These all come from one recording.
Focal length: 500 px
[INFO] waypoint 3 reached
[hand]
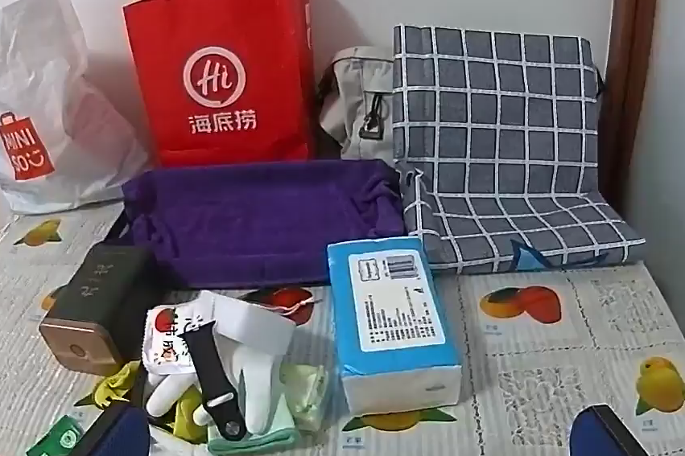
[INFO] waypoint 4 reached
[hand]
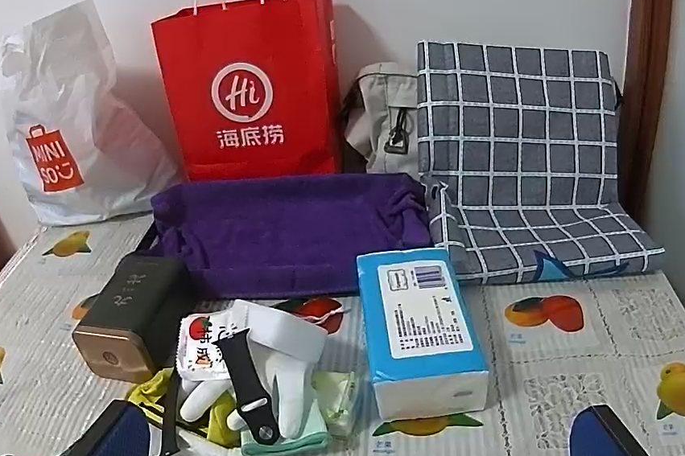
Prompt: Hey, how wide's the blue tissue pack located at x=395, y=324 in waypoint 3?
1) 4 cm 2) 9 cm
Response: 2

